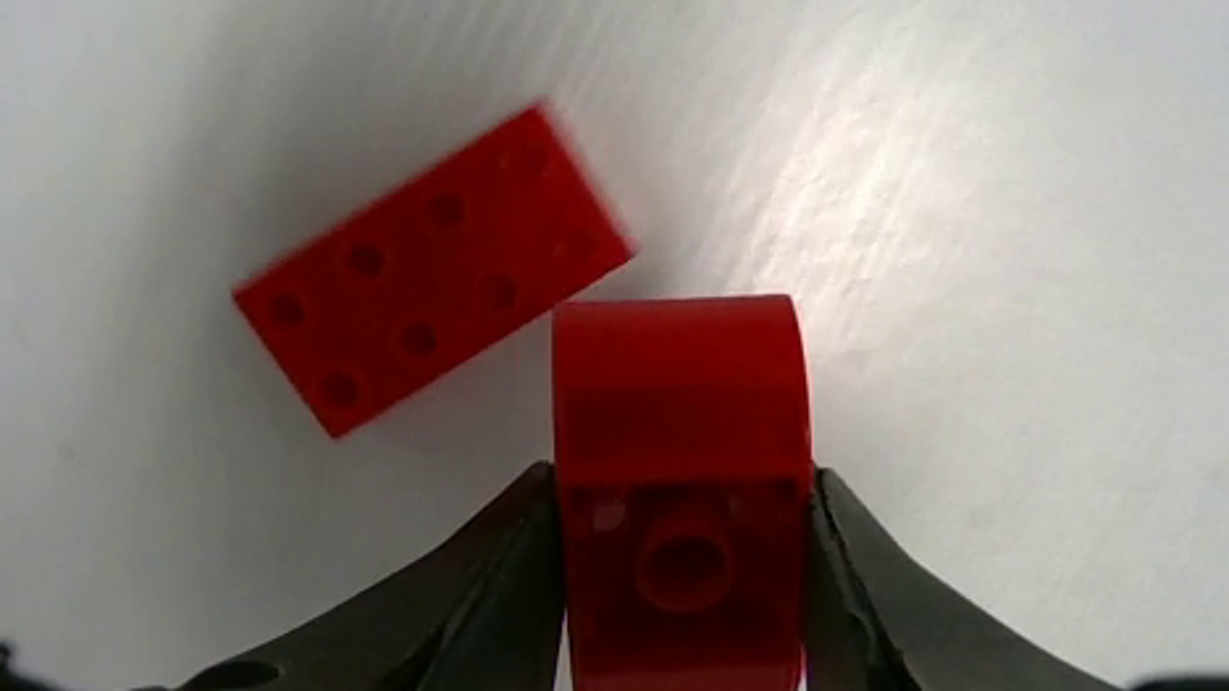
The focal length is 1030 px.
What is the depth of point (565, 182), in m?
0.180
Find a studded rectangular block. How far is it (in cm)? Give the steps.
Position in the image: (495, 232)
Edge pixels: (282, 367), (583, 180)
Apparent size = sqrt((583 - 282)**2 + (367 - 180)**2) = 354 px
Actual size ~ 6.2 cm
Depth = focal length * actual size / apparent size = 1030 * 6.2 / 354 = 18.0 cm
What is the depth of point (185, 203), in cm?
19.1
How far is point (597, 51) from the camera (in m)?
0.193
